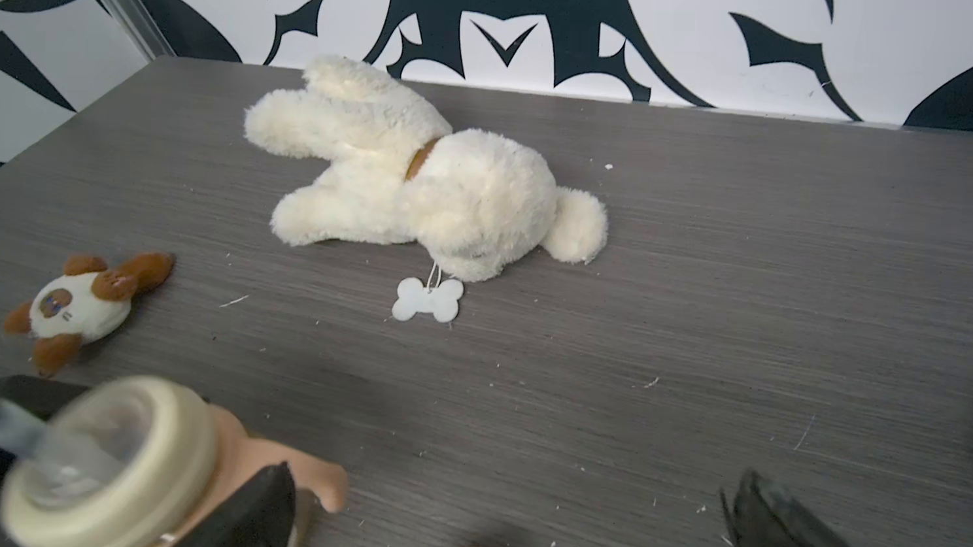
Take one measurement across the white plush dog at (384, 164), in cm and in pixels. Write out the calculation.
Actual size: about 28.0 cm
Opposite edges: (247, 136), (605, 211)
Size in pixels = sqrt((605 - 247)^2 + (211 - 136)^2) = 366 px
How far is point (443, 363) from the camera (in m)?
0.318
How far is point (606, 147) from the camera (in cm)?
46.3
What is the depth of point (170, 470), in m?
0.165
